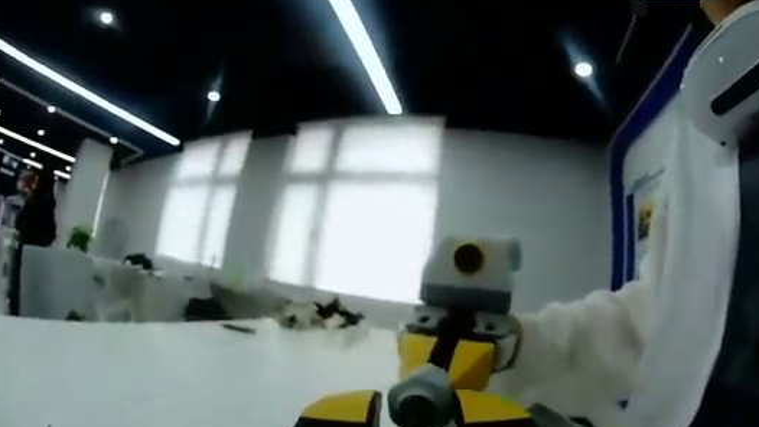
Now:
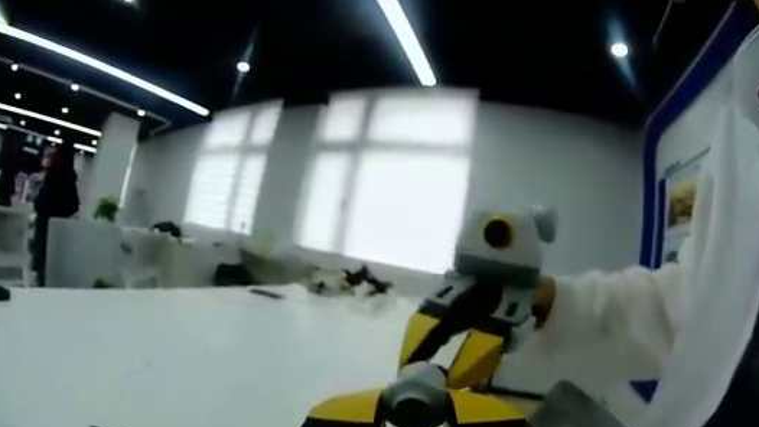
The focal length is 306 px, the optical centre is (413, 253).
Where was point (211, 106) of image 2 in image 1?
[182, 135]
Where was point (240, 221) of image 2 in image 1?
[211, 254]
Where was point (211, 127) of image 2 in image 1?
[182, 157]
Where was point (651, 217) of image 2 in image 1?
[621, 232]
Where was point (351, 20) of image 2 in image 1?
[319, 50]
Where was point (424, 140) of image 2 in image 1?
[392, 170]
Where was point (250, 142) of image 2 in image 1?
[220, 173]
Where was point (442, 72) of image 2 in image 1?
[408, 101]
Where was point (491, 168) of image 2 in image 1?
[458, 194]
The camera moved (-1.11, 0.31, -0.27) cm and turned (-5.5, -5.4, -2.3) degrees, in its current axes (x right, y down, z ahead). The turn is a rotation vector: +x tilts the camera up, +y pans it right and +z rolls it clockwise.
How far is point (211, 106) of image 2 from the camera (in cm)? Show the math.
In image 1: (182, 135)
Lens distortion: too large to triangulate
Depth by eye ~ 345.4 cm
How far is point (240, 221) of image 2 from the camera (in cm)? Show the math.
In image 1: (211, 254)
Lens distortion: too large to triangulate
Depth by eye ~ 317.4 cm
